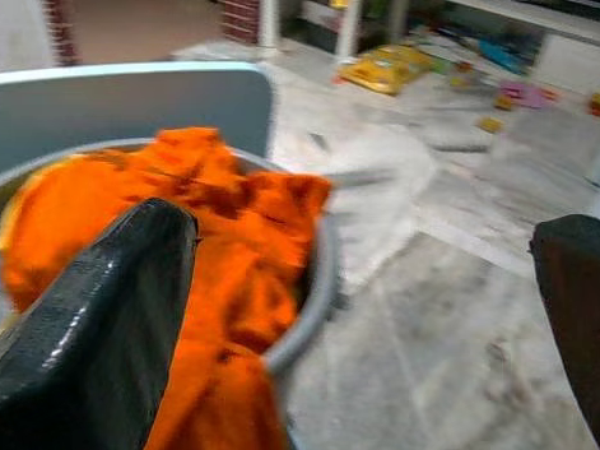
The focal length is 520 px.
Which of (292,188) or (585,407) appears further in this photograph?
(292,188)

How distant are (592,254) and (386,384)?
0.974 meters

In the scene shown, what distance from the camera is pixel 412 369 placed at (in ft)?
3.345

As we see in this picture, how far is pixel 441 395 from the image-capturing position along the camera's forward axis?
98.1cm

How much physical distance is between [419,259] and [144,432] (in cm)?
120.6

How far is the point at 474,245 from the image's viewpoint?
1291 millimetres

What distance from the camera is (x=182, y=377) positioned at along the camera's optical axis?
0.313 metres

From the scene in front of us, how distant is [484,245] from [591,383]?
1.288m

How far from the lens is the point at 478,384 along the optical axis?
1.002 metres

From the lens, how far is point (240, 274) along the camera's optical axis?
1.269 feet

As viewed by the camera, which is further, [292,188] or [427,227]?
[427,227]

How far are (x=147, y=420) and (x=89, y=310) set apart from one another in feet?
0.085

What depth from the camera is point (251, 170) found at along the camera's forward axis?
0.516 metres

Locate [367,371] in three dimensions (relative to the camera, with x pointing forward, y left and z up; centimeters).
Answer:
(101.1, -13.5, -29.0)

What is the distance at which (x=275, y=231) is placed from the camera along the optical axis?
46.0 centimetres

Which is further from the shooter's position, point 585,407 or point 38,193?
point 38,193

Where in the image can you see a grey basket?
(316, 282)

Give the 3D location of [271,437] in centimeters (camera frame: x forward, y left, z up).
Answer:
(33.7, 1.8, -13.8)
